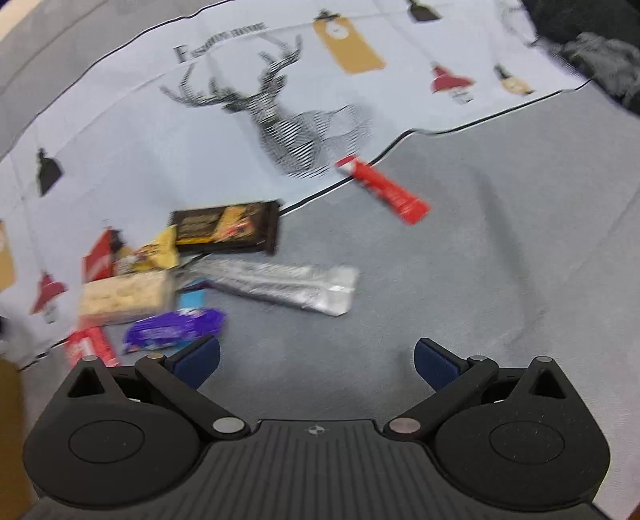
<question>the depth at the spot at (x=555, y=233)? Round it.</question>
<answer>6 inches</answer>
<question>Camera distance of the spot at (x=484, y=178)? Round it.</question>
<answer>7 inches</answer>
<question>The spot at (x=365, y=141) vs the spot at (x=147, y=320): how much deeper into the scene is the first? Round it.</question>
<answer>2 inches</answer>
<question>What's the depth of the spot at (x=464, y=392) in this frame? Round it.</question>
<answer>3 inches</answer>
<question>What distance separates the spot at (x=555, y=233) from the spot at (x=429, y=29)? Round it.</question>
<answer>14 inches</answer>
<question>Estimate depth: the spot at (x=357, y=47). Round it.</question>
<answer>11 inches</answer>
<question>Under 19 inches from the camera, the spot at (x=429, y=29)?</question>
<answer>yes</answer>
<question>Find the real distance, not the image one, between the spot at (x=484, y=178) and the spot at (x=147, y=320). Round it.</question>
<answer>11 inches</answer>
